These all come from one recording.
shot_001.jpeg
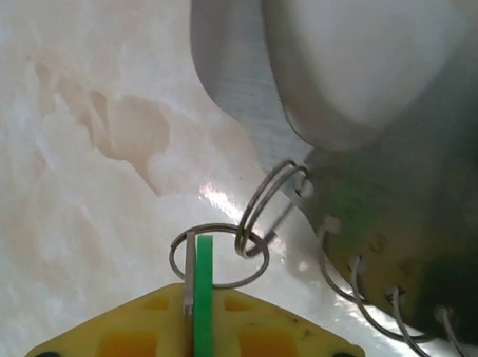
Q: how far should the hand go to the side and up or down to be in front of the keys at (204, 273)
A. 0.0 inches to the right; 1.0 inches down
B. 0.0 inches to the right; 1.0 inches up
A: B
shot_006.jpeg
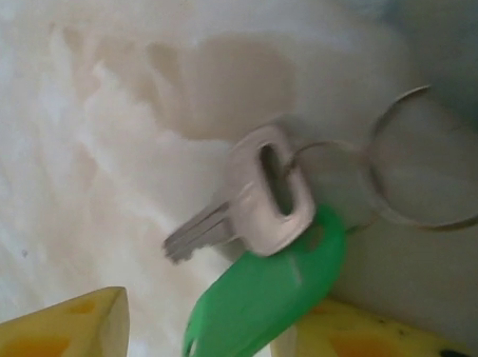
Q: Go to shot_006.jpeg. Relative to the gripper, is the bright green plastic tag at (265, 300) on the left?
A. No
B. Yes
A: A
